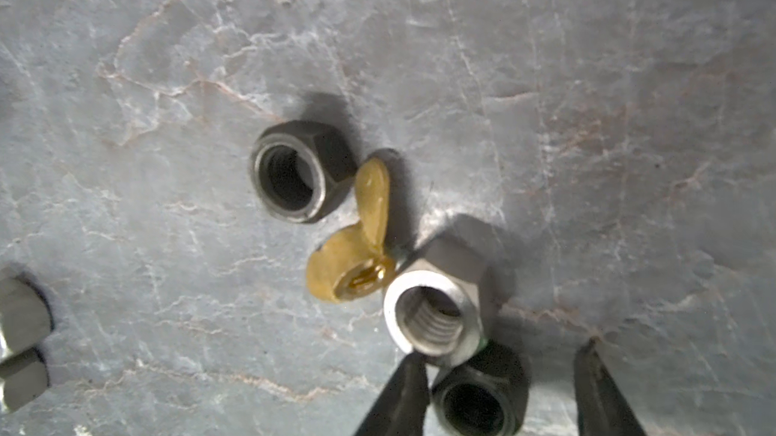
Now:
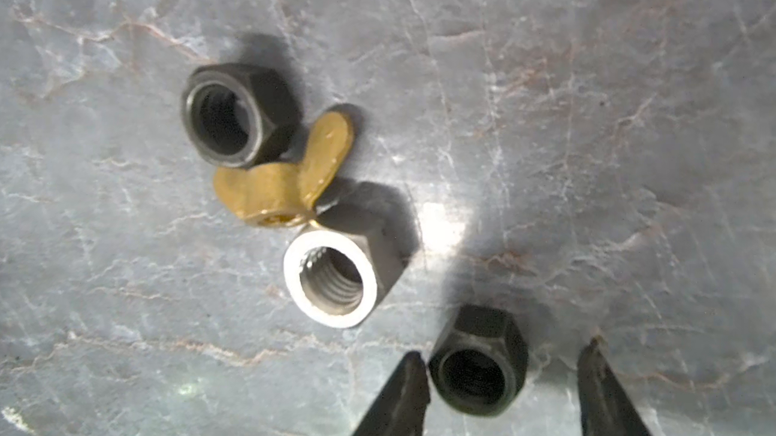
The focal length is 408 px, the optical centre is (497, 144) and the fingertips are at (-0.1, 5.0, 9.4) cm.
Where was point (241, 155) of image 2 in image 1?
[305, 211]
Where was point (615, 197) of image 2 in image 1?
[670, 258]
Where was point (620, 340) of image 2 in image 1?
[673, 400]
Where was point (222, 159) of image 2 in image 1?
[287, 214]
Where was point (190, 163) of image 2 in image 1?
[253, 210]
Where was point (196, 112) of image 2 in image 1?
[264, 170]
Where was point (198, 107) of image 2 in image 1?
[265, 165]
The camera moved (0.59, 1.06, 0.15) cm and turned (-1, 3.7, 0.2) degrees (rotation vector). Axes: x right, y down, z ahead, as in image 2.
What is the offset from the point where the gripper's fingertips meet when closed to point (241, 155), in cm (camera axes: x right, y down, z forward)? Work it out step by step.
Same point in image 1: (305, 211)
Lens distortion: small
With the camera's turn undone = (305, 211) rotated by (1, -3.7, -0.2) degrees = (273, 207)
Shift in y = 207 - 155 = 52 px
Pixels from centre = 207 - 144 = 63 px
Depth = (focal length * move down - pixels from centre * move ahead) / shift = (408 * 1.06 - 63 * 0.15) / 52 = (432.48 - 9.45) / 52 = 423.03 / 52 = 8.1 cm
Right of the camera = (x - centre x) * depth / focal length = (241 - 497) * 8.1 / 408 = -5.1 cm
Down from the camera = (y - centre y) * depth / focal length = (155 - 144) * 8.1 / 408 = 0.2 cm
From the fingertips = (right, down, depth) - fingertips = (-5.1, 0.2, 8.1) - (-0.1, 5.0, 9.4) = (-5.0, -4.8, -1.3) cm
Between the fingers? no
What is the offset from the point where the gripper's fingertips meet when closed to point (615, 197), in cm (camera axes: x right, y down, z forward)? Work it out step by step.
Same point in image 1: (670, 258)
Lens distortion: small
With the camera's turn undone = (670, 258) rotated by (1, -3.7, -0.2) degrees = (639, 247)
Shift in y = 247 - 197 = 50 px
Pixels from centre = 247 - 144 = 103 px
Depth = (focal length * move down - pixels from centre * move ahead) / shift = (408 * 1.06 - 103 * 0.15) / 50 = (432.48 - 15.45) / 50 = 417.03 / 50 = 8.3 cm
Right of the camera = (x - centre x) * depth / focal length = (615 - 497) * 8.3 / 408 = 2.4 cm
Down from the camera = (y - centre y) * depth / focal length = (197 - 144) * 8.3 / 408 = 1.1 cm
From the fingertips = (right, down, depth) - fingertips = (2.4, 1.1, 8.3) - (-0.1, 5.0, 9.4) = (2.5, -3.9, -1.1) cm
Between the fingers? no
